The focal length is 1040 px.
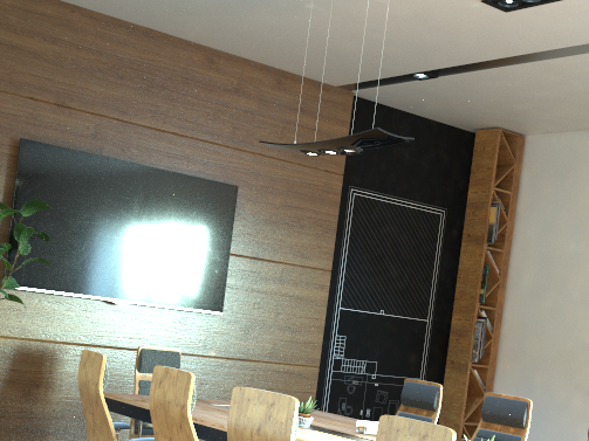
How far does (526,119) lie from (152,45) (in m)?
3.82

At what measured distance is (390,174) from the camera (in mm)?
10634

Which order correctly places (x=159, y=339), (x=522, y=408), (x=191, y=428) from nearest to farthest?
(x=191, y=428) < (x=522, y=408) < (x=159, y=339)

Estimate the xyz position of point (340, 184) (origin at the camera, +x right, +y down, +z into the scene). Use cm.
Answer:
(44, -34, 1011)

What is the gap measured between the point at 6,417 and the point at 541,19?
16.3 ft

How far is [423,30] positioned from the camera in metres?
7.96

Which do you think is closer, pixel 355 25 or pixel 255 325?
pixel 355 25

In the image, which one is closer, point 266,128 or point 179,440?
point 179,440

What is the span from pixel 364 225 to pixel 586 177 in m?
2.25

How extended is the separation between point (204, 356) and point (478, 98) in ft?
11.4

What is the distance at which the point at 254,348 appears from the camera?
9.49 m

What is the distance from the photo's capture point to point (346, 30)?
822 centimetres

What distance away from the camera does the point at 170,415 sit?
5.17 m

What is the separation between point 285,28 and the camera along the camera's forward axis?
27.5 feet

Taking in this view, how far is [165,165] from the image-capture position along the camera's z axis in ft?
29.4

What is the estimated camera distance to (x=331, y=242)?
396 inches

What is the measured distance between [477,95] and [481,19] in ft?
7.32

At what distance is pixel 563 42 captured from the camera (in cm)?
779

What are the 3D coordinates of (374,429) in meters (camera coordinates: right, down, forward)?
(0.49, 1.29, 6.30)

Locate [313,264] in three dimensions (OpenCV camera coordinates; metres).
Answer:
(0.18, 0.43, 9.90)

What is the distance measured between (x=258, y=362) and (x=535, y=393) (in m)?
2.98

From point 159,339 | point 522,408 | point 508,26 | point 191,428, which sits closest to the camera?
point 191,428

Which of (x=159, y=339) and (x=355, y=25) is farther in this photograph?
(x=159, y=339)
